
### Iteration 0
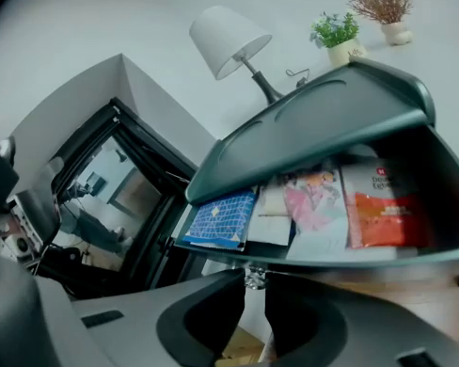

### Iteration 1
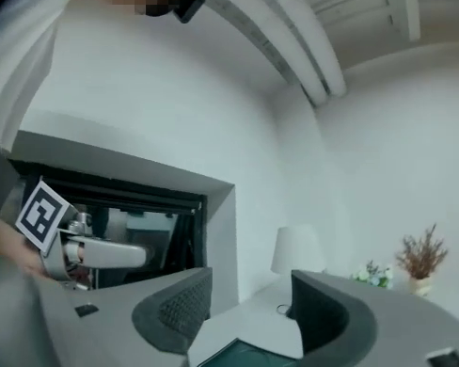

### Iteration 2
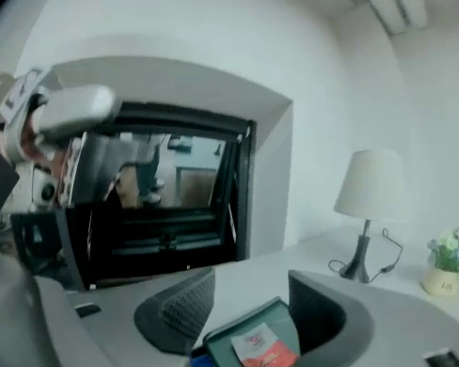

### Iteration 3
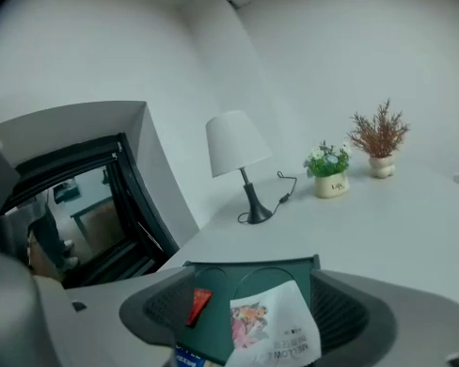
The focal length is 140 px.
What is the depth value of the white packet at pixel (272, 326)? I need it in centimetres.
8.9 centimetres.
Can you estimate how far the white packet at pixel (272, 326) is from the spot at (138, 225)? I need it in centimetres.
97.3 centimetres.
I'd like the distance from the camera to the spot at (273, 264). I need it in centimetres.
16.9 centimetres.
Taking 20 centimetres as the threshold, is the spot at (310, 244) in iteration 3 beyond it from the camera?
Yes.
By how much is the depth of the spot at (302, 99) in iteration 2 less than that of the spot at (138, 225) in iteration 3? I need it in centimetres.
30.6 centimetres.
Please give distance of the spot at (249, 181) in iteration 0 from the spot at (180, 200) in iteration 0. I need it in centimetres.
121.9 centimetres.
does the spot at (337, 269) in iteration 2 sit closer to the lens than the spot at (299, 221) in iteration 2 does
Yes.
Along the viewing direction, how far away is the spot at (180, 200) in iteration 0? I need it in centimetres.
124.0 centimetres.
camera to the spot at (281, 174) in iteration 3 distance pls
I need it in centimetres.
94.2 centimetres.
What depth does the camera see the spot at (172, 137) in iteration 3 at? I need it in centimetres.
62.0 centimetres.
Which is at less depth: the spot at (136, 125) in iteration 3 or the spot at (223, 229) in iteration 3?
The spot at (223, 229) in iteration 3.
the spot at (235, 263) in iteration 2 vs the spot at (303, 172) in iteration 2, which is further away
The spot at (303, 172) in iteration 2.
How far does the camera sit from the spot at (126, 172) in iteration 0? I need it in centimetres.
121.8 centimetres.
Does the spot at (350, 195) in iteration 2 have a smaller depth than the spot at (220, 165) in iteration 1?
Yes.
